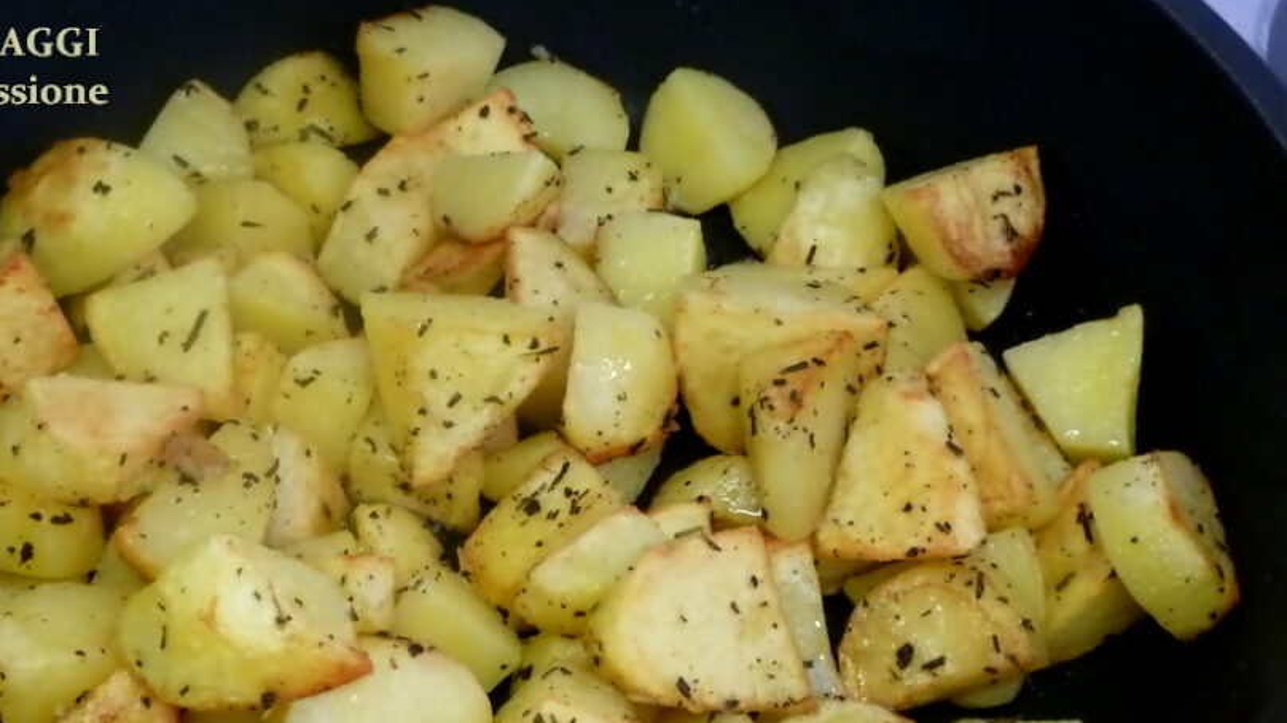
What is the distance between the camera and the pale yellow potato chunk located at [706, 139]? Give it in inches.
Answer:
17.8 inches
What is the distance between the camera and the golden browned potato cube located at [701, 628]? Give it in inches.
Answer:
15.1 inches
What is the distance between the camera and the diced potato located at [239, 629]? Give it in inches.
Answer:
14.4 inches
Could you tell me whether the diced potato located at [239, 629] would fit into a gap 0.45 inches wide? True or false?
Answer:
false
